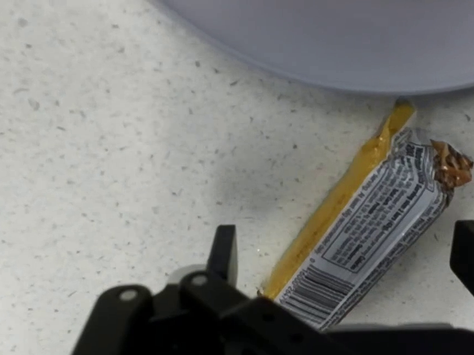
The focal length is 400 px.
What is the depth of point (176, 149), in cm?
17.4
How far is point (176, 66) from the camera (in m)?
0.157
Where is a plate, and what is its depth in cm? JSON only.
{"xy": [381, 49], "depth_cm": 15.0}
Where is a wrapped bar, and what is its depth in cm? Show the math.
Location: (367, 220)
Edges: (328, 193), (403, 252)
Apparent span = sqrt((403 - 328)^2 + (252 - 193)^2) = 95 px
Real span: about 4.1 cm
Distance from the camera = focal length * real span / apparent span = 400 * 4.1 / 95 = 17.3 cm
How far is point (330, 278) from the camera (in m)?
0.185
